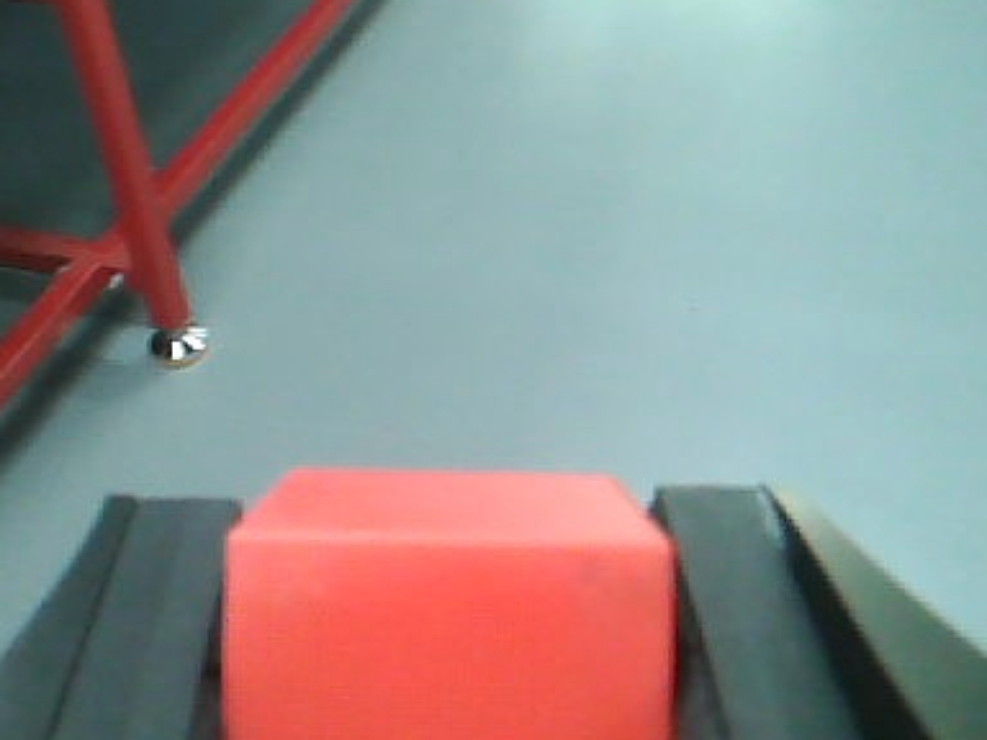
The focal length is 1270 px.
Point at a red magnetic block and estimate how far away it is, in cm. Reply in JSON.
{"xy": [445, 651], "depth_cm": 9.4}
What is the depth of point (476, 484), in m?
0.106
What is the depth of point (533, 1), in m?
2.378
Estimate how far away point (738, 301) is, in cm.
165.8
